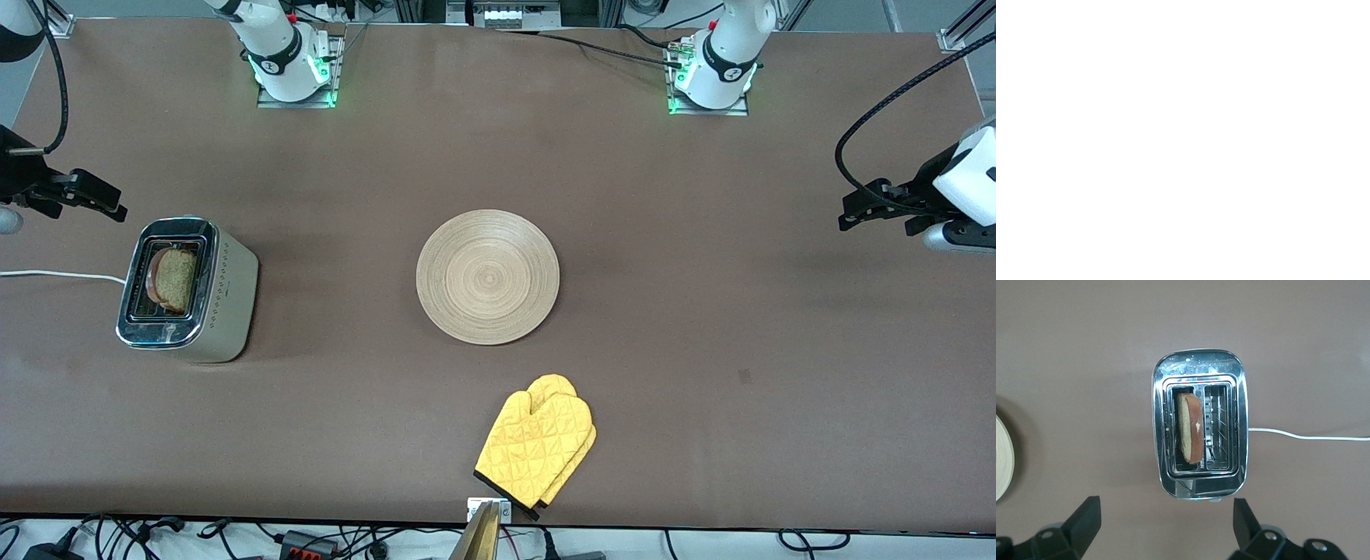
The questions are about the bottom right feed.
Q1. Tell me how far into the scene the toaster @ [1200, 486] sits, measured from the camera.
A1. About 37.7 centimeters

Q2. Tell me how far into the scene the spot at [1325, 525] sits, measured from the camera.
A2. About 57.7 centimeters

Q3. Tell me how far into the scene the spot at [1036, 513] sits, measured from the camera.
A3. About 57.9 centimeters

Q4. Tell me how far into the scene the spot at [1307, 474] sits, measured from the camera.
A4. About 56.1 centimeters

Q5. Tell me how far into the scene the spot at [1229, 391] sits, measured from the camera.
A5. About 36.1 centimeters

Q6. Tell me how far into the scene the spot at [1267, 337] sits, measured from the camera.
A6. About 52.2 centimeters

